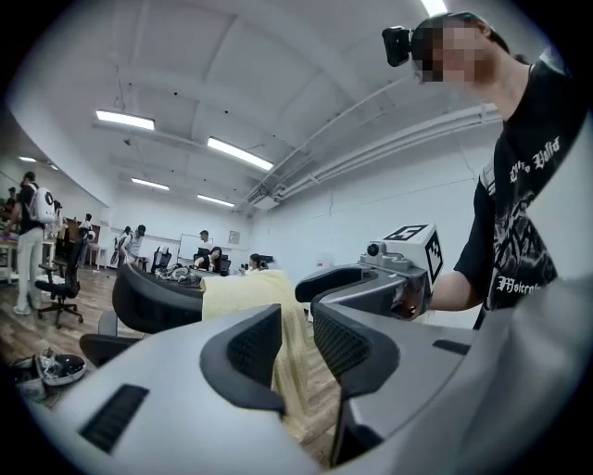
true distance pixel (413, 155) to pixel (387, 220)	1.162 m
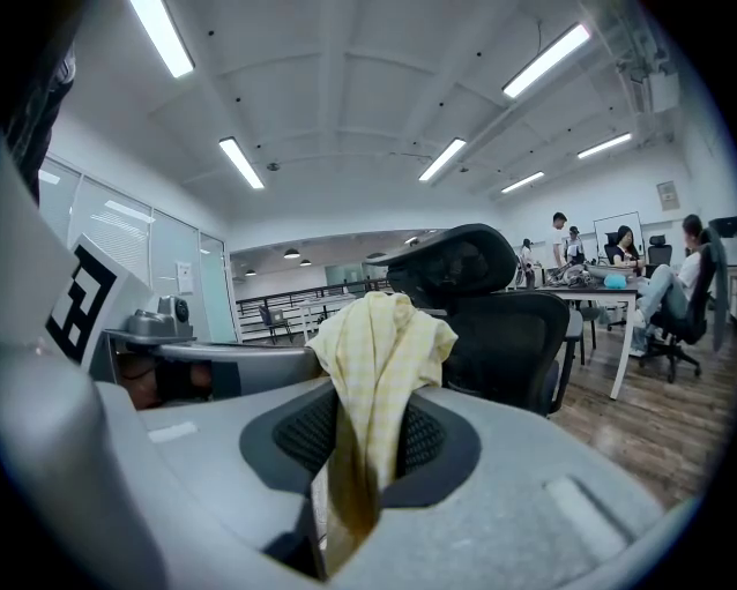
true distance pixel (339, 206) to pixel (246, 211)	2.166 m
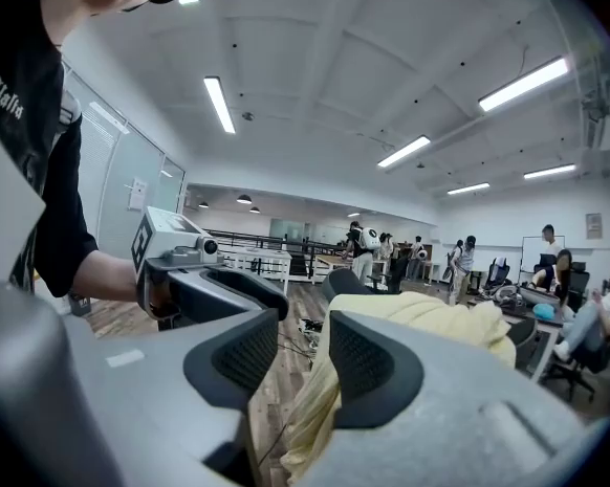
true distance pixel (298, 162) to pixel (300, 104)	1.415 m
